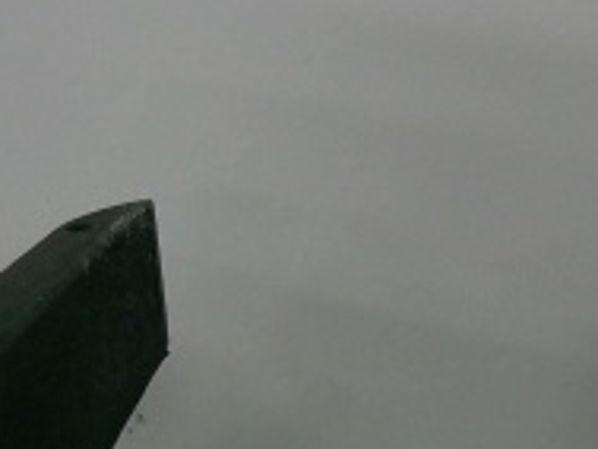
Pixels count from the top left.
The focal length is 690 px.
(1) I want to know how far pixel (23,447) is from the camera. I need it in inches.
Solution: Close to 2.6 in.
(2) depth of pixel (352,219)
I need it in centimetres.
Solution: The camera is 13.0 cm from pixel (352,219).
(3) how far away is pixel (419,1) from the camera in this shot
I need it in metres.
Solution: It's roughly 0.156 m from the lens.
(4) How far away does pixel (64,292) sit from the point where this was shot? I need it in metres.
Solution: I'd say 0.073 m.
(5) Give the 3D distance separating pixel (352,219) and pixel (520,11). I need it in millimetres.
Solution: Roughly 67 mm in a straight line.
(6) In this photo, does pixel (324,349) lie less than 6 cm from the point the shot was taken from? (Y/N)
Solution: N
